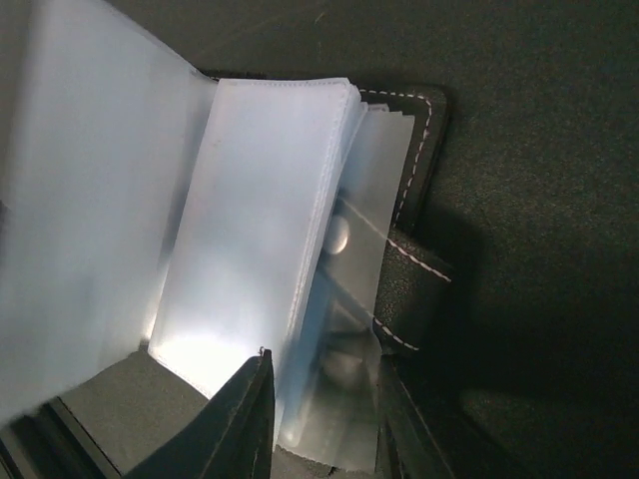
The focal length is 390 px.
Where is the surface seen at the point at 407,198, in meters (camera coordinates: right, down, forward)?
(0.023, -0.011, 0.096)

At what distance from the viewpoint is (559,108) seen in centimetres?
8.2

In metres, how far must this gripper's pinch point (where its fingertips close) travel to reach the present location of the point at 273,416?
0.02

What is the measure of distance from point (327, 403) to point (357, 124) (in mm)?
68

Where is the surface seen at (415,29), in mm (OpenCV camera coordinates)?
(26, -55, 100)

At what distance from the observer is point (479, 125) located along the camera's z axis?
0.09 m

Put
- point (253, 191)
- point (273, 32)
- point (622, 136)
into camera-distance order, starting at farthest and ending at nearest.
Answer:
point (273, 32) > point (253, 191) > point (622, 136)

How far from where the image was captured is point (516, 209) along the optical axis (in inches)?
3.34

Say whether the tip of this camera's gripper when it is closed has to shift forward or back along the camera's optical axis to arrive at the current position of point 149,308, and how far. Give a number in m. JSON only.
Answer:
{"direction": "forward", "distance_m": 0.030}

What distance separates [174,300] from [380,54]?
93 millimetres

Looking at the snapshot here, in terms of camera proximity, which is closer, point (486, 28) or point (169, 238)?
point (486, 28)

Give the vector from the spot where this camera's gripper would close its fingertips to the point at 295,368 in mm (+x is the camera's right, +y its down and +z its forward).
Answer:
(-8, -2, 1)

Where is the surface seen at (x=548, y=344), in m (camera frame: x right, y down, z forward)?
(0.048, 0.021, 0.080)

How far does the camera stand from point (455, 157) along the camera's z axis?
9.3cm

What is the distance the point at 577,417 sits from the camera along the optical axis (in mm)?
76

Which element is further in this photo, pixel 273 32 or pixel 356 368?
pixel 273 32

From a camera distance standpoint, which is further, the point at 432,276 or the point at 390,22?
the point at 390,22

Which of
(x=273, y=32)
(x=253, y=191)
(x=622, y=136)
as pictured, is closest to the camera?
(x=622, y=136)

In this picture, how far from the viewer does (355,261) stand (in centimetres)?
9.0

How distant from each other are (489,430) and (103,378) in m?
0.15

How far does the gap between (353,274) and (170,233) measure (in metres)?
0.06

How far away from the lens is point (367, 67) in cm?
10.7

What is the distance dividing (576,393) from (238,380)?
6.7 cm

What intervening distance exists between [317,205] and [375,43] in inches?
2.02

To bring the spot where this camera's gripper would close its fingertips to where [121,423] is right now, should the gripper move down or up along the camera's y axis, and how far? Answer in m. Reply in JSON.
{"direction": "down", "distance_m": 0.041}

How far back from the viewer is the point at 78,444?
17.6 cm

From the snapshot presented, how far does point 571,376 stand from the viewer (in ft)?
0.25
